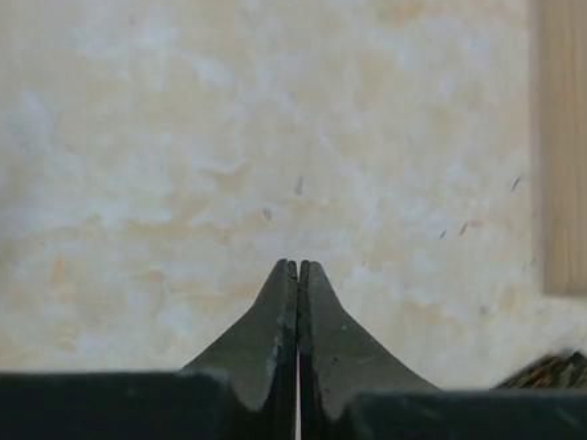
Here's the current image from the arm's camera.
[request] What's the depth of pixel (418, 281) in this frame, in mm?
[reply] Approximately 345 mm.
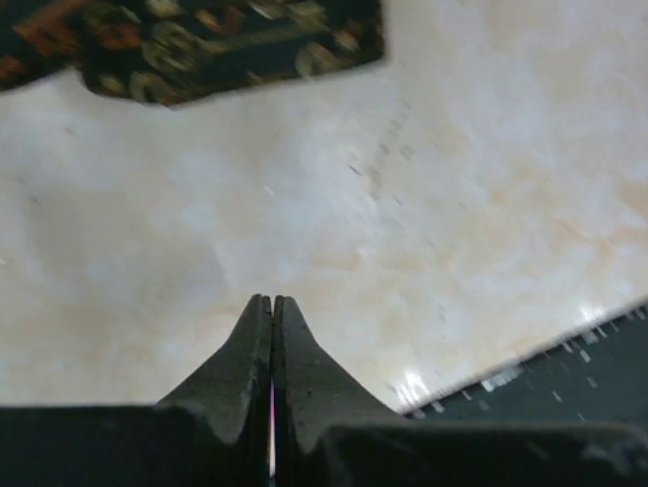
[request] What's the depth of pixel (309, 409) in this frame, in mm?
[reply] Approximately 77 mm.
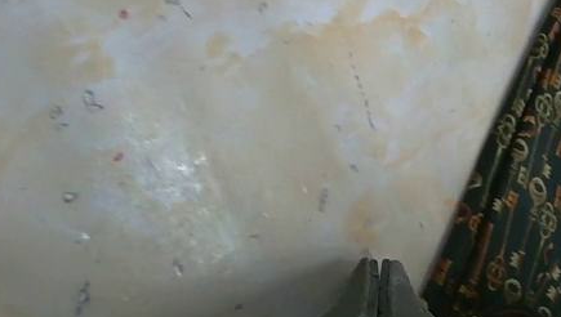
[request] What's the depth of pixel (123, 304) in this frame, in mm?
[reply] Approximately 118 mm.
